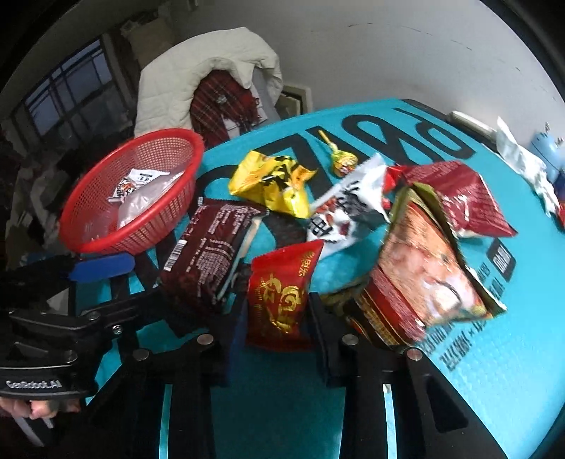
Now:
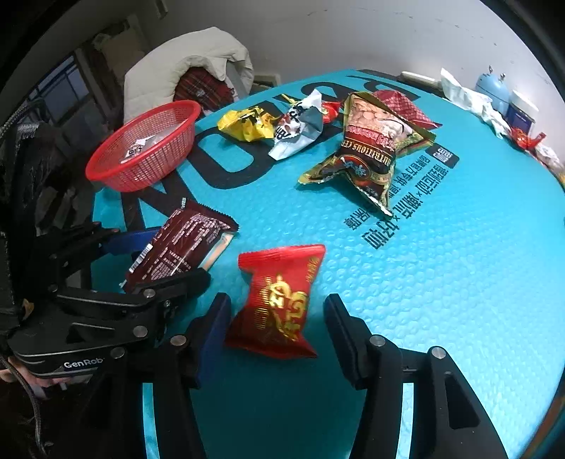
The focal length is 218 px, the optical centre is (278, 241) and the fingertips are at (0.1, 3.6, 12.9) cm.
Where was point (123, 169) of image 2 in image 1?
[95, 245]
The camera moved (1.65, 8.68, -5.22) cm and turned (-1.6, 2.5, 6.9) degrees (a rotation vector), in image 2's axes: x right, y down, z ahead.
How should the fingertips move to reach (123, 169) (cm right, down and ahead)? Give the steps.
Same point in image 1: (95, 245)
Lens distortion: too large to triangulate
Estimated depth ~ 17.2 cm
Right of the camera ~ -15.8 cm
Down from the camera ~ -7.3 cm
Offset = (right, down, depth) - fingertips = (-15.8, -7.3, 17.2) - (0.1, 3.6, 12.9) = (-15.9, -10.9, 4.3) cm
Would closing now pinch that exact spot? no
